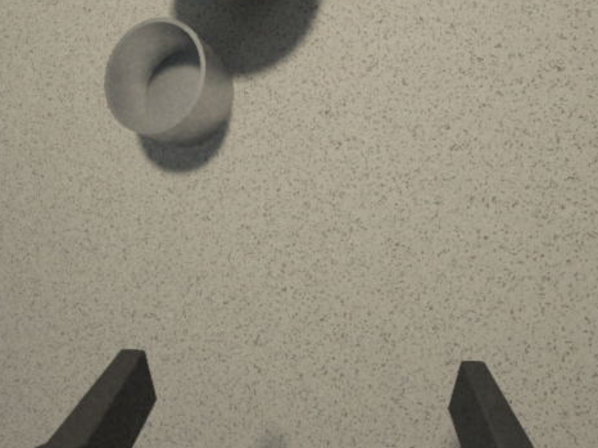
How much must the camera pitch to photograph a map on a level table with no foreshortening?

about 19°

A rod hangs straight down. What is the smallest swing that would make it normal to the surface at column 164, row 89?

about 0°

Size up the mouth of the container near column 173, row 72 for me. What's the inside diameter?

about 63 mm

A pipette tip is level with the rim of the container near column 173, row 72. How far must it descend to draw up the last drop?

about 28 mm

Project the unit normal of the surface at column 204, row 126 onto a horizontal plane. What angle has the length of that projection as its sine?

about 88°

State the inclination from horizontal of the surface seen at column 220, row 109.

about 88°

